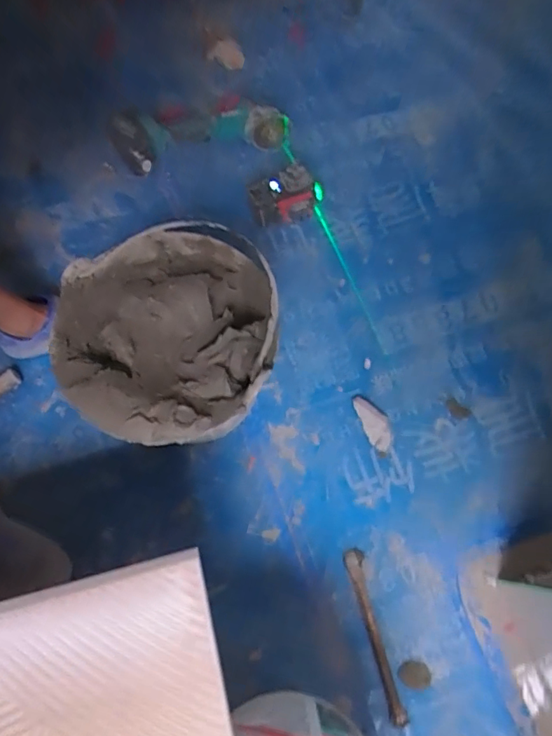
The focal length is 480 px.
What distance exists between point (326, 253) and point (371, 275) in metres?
0.102

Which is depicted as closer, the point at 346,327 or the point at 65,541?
the point at 65,541

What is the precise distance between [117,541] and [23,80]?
0.974 meters

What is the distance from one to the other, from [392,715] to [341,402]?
0.485 metres

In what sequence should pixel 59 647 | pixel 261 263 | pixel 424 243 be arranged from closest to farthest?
1. pixel 59 647
2. pixel 261 263
3. pixel 424 243

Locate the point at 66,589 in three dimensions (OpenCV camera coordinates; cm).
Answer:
(-20.0, 21.1, 45.6)

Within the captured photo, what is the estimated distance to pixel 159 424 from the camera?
0.606 m

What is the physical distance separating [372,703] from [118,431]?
54.6 centimetres

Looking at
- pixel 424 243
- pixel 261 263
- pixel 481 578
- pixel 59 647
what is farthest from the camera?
pixel 424 243

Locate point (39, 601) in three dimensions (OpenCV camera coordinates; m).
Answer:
(-0.223, 0.221, 0.452)

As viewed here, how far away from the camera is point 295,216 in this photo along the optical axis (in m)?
0.946

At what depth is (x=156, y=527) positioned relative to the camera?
810 mm

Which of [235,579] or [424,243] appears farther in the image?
[424,243]

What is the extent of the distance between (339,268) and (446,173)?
401 mm

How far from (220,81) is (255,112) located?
11.0cm

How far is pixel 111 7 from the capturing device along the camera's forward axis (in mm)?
1037

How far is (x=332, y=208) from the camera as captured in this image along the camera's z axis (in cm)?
105.9

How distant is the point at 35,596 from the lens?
45.4cm

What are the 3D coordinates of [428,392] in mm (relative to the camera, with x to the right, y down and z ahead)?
(280, 45, 874)

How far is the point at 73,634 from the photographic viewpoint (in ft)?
1.460

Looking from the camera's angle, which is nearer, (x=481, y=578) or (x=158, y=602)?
(x=158, y=602)

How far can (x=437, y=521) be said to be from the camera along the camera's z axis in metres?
0.813

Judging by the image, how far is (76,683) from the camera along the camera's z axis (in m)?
0.431
